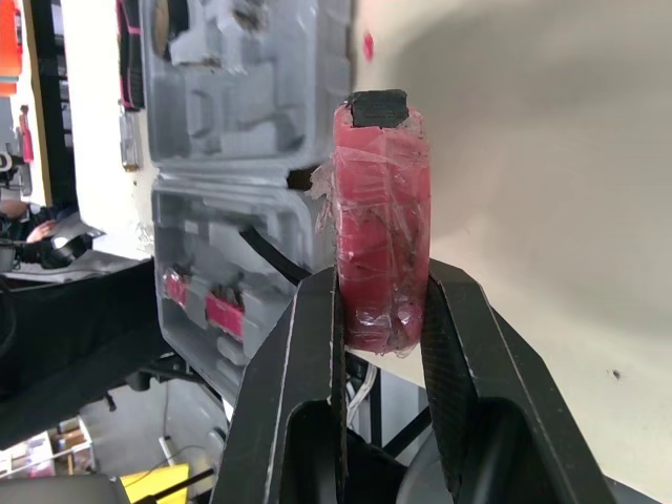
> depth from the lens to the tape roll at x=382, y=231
2.9 in
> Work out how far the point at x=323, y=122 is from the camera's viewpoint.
6.0 in
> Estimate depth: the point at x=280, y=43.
6.9 in
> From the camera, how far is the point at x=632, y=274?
3.7 in
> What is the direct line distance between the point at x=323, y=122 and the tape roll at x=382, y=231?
3.6 in
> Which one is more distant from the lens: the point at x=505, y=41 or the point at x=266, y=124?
the point at x=266, y=124
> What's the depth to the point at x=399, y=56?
5.3 in
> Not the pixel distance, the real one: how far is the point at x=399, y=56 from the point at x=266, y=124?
2.6 in
